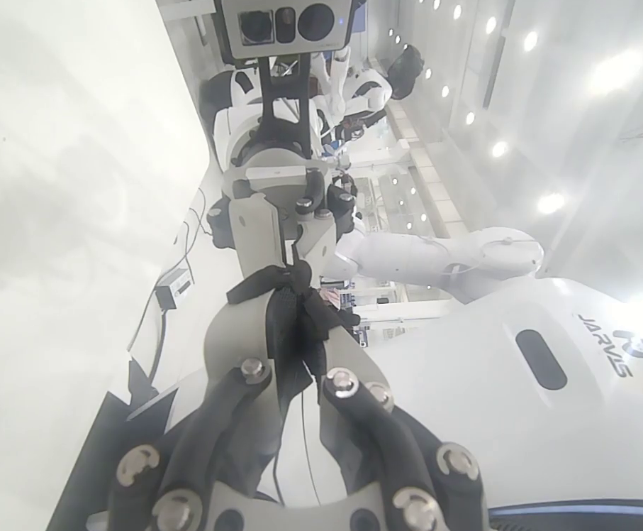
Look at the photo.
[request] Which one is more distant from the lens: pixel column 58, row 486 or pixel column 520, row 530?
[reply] Ranking pixel column 58, row 486 and pixel column 520, row 530 by depth, the farther comes out as pixel column 520, row 530.
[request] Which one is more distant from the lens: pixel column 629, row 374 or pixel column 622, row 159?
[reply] Ranking pixel column 629, row 374 and pixel column 622, row 159 by depth, the farther comes out as pixel column 622, row 159.
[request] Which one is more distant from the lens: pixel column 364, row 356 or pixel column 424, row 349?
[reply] Ranking pixel column 364, row 356 and pixel column 424, row 349 by depth, the farther comes out as pixel column 424, row 349.
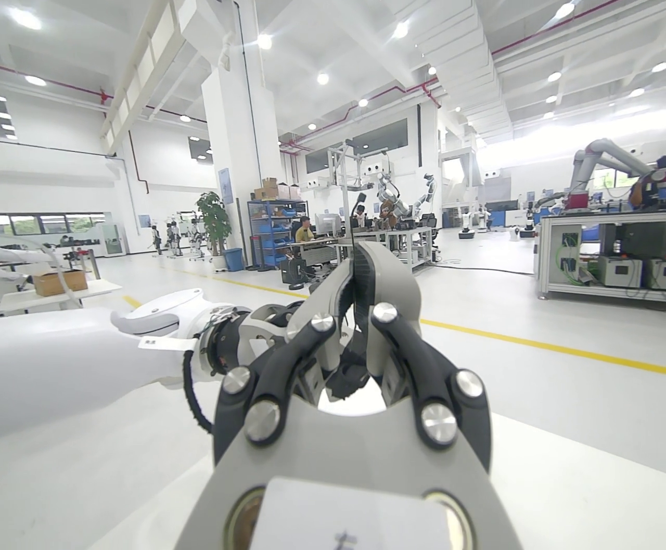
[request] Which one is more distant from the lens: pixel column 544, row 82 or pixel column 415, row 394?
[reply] Ranking pixel column 544, row 82 and pixel column 415, row 394 by depth, the farther comes out as pixel column 544, row 82.
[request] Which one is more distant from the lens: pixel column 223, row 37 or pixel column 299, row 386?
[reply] Ranking pixel column 223, row 37 and pixel column 299, row 386 by depth, the farther comes out as pixel column 223, row 37.
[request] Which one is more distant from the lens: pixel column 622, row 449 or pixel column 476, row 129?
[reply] Ranking pixel column 622, row 449 and pixel column 476, row 129 by depth, the farther comes out as pixel column 476, row 129.
